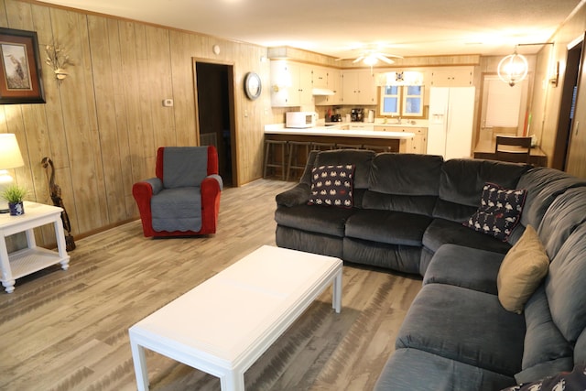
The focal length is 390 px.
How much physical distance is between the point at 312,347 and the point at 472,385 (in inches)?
44.3

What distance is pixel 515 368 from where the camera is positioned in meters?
1.48

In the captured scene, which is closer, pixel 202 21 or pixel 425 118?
pixel 202 21

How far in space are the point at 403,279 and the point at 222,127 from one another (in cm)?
537

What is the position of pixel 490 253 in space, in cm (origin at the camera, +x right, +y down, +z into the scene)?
(128, 37, 256)

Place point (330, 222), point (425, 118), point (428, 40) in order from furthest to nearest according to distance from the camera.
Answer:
point (425, 118)
point (428, 40)
point (330, 222)

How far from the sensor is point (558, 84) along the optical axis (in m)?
5.09

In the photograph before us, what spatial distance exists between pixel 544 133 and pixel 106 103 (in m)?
6.32

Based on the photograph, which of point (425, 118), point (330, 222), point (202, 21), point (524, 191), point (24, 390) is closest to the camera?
point (24, 390)

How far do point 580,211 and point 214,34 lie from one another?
204 inches

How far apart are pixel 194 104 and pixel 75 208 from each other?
2.25m

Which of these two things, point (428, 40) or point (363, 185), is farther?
point (428, 40)

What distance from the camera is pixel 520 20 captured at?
4.84m

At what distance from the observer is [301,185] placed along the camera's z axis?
13.5 feet

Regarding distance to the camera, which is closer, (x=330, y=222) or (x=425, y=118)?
(x=330, y=222)

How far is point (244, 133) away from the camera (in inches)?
267

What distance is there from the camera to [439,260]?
2.47m

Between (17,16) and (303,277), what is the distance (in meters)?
3.53

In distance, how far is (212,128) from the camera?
7.48m

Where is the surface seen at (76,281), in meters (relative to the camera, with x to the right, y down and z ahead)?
(-1.82, 0.72, 3.30)

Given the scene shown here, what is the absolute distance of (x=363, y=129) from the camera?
9.47 metres

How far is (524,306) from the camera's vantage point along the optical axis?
1.83m

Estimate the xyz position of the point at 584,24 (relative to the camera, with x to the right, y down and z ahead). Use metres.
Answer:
(2.83, -1.66, 3.81)
